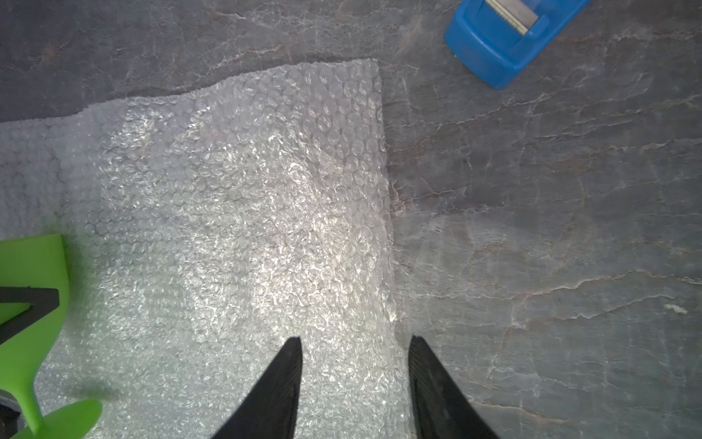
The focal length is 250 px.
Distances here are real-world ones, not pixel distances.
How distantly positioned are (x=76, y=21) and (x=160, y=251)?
0.19 metres

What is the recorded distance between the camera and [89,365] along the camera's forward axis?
0.25 meters

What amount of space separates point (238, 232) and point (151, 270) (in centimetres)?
9.4

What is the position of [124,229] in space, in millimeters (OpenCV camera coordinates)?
(-206, 14, 221)

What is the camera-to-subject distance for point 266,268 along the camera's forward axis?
0.666ft

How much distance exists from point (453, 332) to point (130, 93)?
0.32 m

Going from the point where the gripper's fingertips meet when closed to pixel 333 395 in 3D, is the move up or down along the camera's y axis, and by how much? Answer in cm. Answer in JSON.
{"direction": "down", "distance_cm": 9.2}

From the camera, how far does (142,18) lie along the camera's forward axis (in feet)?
0.64

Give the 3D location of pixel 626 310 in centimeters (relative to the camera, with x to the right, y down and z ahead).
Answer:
(18.4, 6.1, 16.5)

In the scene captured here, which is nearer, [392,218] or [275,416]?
[275,416]

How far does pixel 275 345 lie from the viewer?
0.21 meters

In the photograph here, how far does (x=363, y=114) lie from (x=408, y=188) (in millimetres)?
60

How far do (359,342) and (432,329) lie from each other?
5.8 centimetres

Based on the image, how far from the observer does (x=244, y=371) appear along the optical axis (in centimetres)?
21.8

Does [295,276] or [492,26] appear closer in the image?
[492,26]

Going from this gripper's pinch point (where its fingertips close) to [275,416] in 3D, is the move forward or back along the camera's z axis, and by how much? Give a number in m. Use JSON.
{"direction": "back", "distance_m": 0.027}

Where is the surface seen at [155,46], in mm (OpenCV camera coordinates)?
(-159, -125, 197)

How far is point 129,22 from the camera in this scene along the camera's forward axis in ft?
0.65

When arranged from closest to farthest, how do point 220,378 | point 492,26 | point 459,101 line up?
point 492,26
point 459,101
point 220,378

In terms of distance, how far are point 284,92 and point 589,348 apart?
27.7cm

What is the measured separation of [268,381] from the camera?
7.1 cm

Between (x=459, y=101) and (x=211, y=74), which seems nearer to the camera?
(x=459, y=101)

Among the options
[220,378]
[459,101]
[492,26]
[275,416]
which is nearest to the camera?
[275,416]

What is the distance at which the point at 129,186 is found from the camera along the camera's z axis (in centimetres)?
21.5

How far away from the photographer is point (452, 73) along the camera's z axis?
165 mm

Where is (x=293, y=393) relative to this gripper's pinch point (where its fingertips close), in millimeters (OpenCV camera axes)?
(-22, 9, -7)

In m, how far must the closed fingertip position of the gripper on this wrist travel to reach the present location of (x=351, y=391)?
0.14
